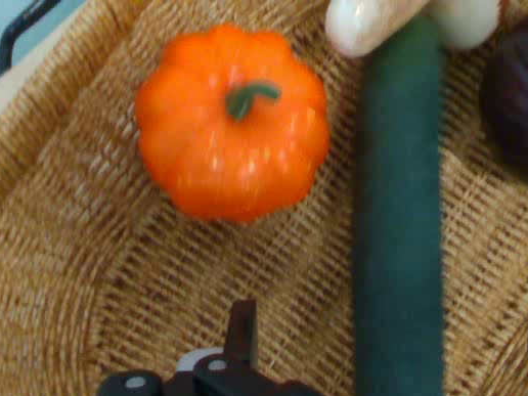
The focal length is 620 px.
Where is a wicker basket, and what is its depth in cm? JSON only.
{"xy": [84, 266], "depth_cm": 28.5}
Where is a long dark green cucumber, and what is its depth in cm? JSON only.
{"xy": [396, 253], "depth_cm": 23.5}
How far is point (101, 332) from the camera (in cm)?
28.6
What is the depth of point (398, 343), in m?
0.227
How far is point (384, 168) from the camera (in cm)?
24.5
